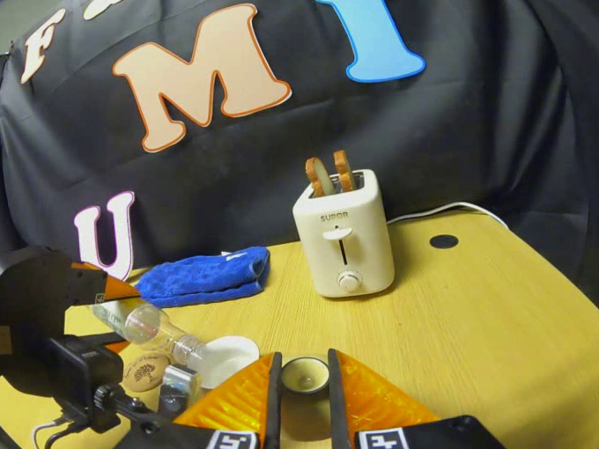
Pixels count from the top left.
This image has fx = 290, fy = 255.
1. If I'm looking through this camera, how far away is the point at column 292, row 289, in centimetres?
about 48.0 cm
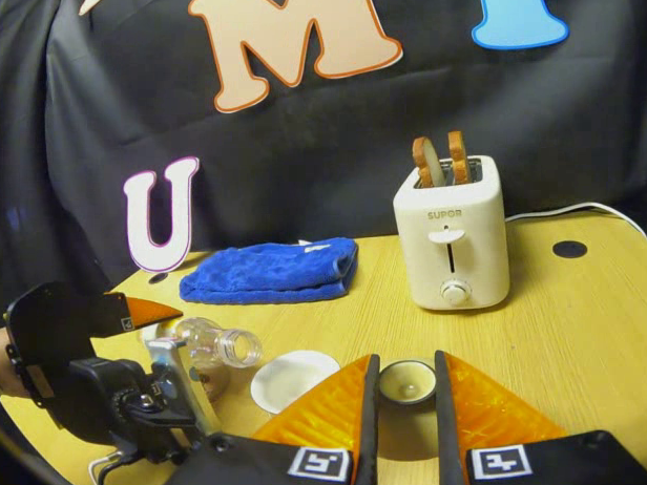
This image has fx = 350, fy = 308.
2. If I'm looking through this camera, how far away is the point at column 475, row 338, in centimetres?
about 32.9 cm
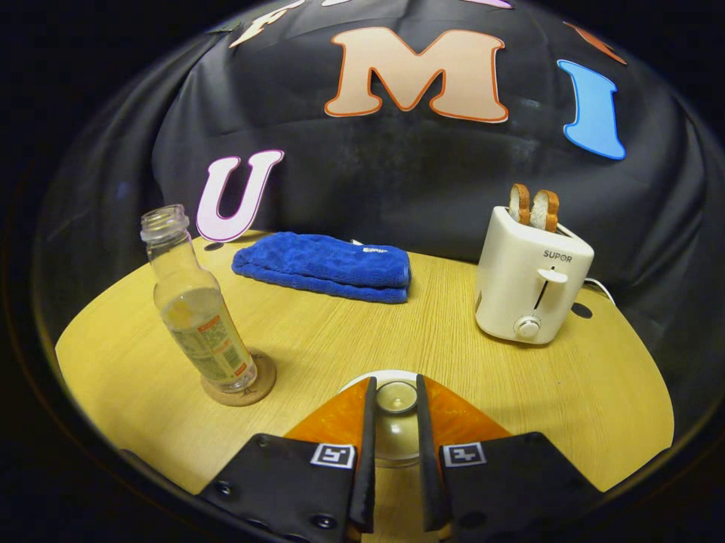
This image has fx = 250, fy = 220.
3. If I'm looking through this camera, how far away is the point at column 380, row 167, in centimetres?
about 47.6 cm
